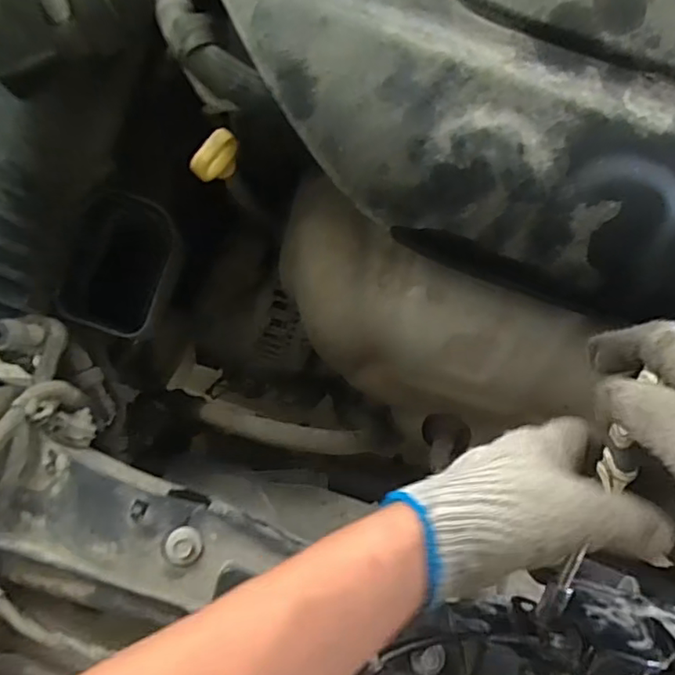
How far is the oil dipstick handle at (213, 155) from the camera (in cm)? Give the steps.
Edge pixels: (221, 127), (221, 180)
True span ~ 3.3 cm
Apparent span = 180 - 127 = 53 px
Focal length ~ 580 px
Depth = focal length * true span / apparent span = 580 * 3.3 / 53 = 36.1 cm
